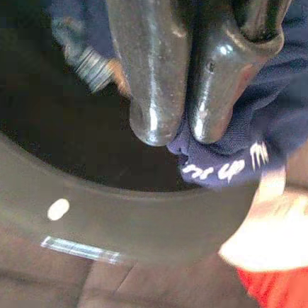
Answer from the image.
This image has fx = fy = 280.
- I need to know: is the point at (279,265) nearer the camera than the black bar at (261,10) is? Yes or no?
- No
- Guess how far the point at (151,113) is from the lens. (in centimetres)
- Around 7.3 cm
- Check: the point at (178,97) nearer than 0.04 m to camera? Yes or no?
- No
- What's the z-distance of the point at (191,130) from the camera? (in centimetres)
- Around 9.0 cm
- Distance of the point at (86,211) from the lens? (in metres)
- Around 0.371 m
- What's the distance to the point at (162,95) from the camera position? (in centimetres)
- Around 6.7 cm
